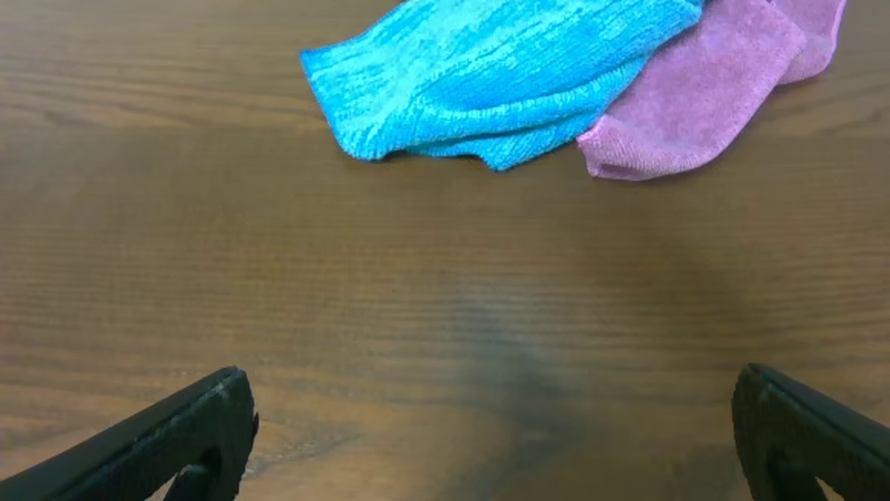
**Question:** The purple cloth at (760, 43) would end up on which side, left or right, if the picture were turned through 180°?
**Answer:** left

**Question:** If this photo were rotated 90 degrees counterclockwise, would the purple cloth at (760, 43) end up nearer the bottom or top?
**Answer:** top

